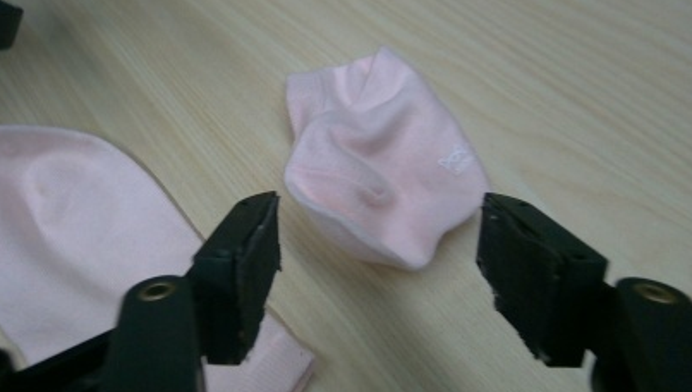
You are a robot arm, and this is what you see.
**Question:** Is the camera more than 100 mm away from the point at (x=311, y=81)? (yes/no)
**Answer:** yes

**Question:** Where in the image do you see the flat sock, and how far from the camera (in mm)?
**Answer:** (x=76, y=239), 162 mm

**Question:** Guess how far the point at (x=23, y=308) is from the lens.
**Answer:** 146 mm

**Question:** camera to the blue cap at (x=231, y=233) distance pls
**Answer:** not in frame

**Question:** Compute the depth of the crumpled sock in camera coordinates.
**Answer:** 153 mm

